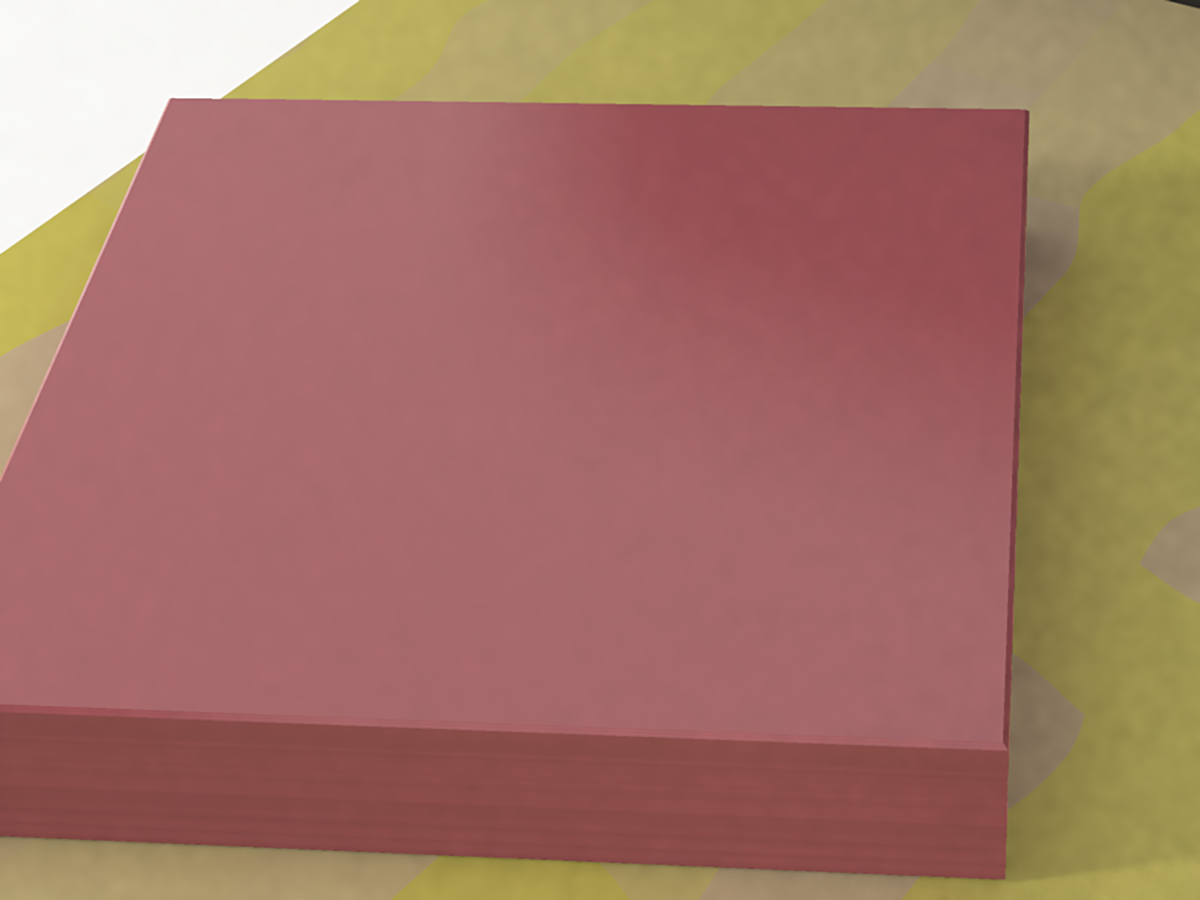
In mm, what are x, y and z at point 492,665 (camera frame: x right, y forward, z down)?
(-15, 478, 31)

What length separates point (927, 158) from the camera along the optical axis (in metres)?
0.58

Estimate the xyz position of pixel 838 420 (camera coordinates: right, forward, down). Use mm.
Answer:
(37, 522, -5)

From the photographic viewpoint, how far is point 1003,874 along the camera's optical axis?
47.2 centimetres

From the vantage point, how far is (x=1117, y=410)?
0.56 metres

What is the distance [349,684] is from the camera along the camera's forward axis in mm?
476

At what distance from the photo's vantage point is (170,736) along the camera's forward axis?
1.559ft

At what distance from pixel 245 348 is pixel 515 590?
8.2 centimetres

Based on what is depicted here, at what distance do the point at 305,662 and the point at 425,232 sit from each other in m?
0.12

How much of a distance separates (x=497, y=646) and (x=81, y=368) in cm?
10.4

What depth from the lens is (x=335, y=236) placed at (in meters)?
0.57

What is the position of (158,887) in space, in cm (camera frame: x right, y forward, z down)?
(-6.4, 48.2, 6.3)

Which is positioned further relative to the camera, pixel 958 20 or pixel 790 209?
pixel 958 20

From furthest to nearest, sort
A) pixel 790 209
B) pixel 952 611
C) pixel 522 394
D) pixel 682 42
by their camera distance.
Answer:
1. pixel 682 42
2. pixel 790 209
3. pixel 522 394
4. pixel 952 611

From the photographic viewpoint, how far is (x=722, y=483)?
510mm

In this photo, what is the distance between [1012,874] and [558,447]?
0.10 m

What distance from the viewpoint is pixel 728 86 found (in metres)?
0.66

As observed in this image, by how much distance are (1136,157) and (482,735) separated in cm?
22.2

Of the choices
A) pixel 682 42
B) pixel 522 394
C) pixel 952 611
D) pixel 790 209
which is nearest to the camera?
pixel 952 611

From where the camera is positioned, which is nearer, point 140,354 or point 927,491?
point 927,491

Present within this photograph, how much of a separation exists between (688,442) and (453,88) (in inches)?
6.63

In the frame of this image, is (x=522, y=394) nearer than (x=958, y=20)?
Yes

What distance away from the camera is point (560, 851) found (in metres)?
0.48
